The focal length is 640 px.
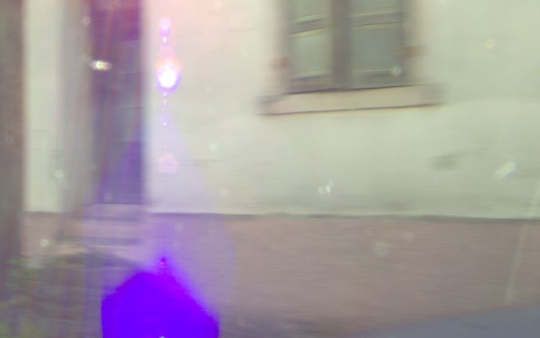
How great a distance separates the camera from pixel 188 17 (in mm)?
5455

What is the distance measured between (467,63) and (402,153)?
2.51 feet

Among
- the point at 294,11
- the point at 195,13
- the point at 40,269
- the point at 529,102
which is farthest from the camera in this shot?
the point at 40,269

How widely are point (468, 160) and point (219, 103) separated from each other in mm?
1977

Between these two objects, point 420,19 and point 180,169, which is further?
point 180,169

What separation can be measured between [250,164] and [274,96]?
57 centimetres

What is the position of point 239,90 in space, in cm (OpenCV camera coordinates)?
(-27, -64, 538)

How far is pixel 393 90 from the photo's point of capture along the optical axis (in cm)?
506

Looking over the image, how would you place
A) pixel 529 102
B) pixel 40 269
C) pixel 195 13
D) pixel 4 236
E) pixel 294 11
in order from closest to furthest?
pixel 529 102, pixel 294 11, pixel 195 13, pixel 40 269, pixel 4 236

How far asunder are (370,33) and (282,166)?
119cm

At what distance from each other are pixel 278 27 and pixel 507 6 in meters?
1.64

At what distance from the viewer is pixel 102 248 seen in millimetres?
5579

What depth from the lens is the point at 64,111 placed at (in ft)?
19.7

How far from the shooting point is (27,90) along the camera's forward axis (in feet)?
19.5

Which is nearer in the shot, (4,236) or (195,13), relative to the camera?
(195,13)

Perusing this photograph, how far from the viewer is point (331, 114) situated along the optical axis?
5151 millimetres

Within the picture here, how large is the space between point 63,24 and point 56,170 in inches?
54.7

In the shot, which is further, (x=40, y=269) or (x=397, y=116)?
(x=40, y=269)

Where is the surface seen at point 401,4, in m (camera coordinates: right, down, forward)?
(0.95, -1.17, 4.97)

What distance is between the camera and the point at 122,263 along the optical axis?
558cm

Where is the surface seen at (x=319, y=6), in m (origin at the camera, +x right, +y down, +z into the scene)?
(0.36, -1.20, 5.03)

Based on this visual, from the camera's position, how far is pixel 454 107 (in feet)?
16.2

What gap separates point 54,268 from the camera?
549 cm
